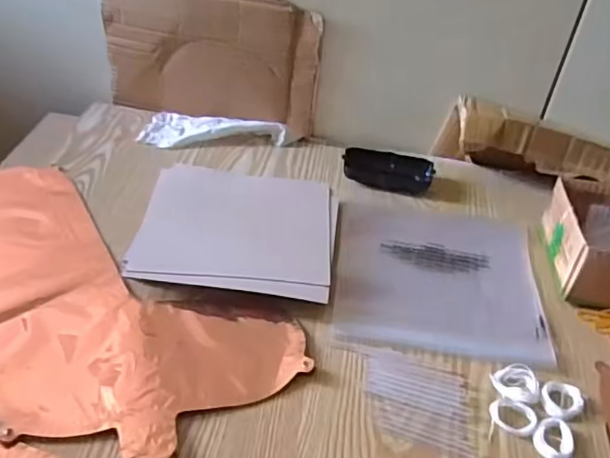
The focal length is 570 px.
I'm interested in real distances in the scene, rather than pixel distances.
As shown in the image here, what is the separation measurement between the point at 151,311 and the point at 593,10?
584mm

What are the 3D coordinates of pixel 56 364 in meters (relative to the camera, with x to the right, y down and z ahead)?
(-0.208, 0.113, 0.475)

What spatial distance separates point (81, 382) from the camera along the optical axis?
460mm

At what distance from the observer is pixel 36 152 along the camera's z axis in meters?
0.718

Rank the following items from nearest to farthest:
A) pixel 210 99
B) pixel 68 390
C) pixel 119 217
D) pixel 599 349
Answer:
pixel 68 390, pixel 599 349, pixel 119 217, pixel 210 99

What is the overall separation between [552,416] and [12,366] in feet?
1.456

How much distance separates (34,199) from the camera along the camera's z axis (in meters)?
0.637

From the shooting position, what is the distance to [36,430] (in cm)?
42.5

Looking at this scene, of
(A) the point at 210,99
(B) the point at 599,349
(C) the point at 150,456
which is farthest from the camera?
(A) the point at 210,99

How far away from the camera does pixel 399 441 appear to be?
448 mm

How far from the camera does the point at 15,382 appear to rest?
460 mm

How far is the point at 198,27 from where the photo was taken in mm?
724

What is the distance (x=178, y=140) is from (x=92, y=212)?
0.558ft

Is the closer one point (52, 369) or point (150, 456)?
point (150, 456)

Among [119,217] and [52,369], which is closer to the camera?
[52,369]

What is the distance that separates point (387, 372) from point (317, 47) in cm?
41.9

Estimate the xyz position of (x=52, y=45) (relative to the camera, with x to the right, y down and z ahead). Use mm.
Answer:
(-476, -345, 1074)

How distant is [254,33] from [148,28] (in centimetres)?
14.0

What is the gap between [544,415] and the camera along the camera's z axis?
0.475 m

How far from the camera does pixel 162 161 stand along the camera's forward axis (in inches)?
28.57

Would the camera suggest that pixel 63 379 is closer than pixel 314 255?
Yes

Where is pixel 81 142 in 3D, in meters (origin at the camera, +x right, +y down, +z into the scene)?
(-0.290, -0.111, 0.737)

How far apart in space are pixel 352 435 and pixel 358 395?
37 millimetres
